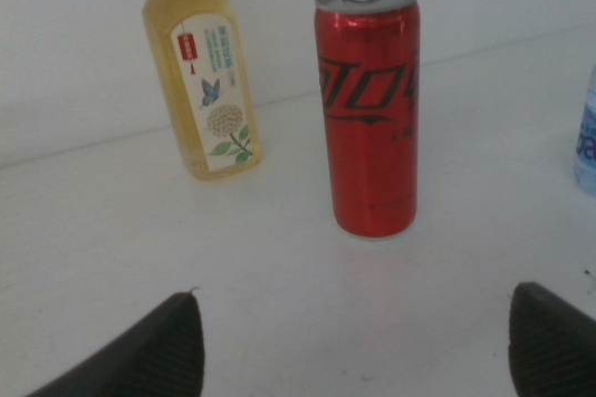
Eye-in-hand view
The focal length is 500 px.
What translation, sideways and vertical only, points the jaws at the red can? I need it in centimetres.
1.3 cm right, 0.8 cm up
How much more forward travel do the fingers need to be level with the red can? I need it in centimetres.
17.2 cm
